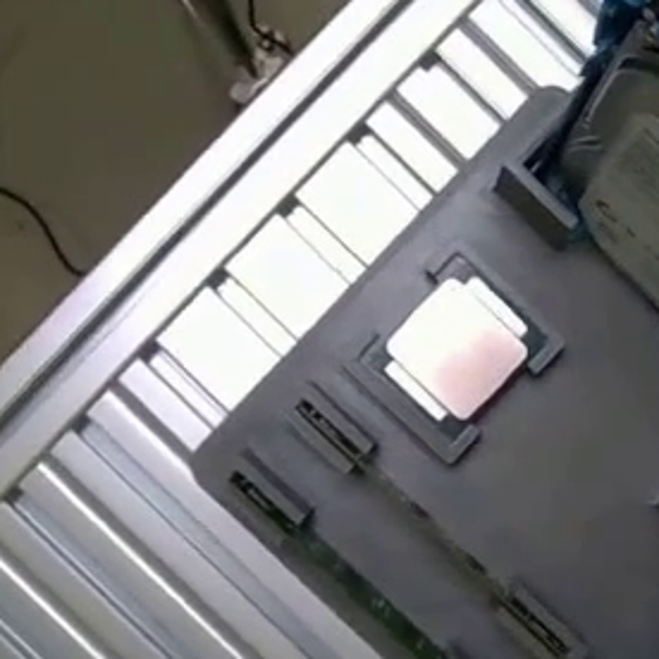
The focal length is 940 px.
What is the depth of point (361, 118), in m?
0.370
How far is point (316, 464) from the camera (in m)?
0.367
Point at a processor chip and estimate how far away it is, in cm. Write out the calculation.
Location: (457, 347)
Endpoints: (411, 395), (502, 304)
Apparent size = sqrt((502 - 411)^2 + (395 - 304)^2) = 129 px
Physical size ≈ 4.8 cm
Depth = focal length * physical size / apparent size = 940 * 4.8 / 129 = 35.0 cm
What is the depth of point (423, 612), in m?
0.369
